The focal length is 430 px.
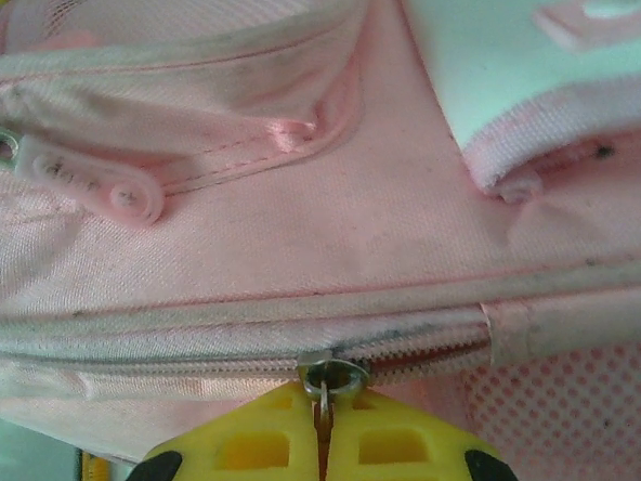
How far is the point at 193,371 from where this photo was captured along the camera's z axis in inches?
4.23

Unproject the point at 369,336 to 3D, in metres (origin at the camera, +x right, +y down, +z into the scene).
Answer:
(0.012, 0.023, 0.100)

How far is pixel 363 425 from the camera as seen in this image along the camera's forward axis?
2.83 inches

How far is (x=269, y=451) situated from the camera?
71mm

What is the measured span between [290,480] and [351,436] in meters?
0.015

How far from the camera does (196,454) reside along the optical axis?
62 mm

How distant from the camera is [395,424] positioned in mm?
72

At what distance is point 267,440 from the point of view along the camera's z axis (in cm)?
7.1

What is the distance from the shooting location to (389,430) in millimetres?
71

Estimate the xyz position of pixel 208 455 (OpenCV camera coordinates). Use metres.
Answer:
(-0.017, 0.032, 0.062)

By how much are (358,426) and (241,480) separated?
2.2 cm

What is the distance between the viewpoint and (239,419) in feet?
0.240

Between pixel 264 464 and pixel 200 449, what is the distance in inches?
0.48

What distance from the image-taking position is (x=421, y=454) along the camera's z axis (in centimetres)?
6.6

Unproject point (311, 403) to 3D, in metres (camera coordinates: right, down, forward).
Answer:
(-0.002, 0.031, 0.080)
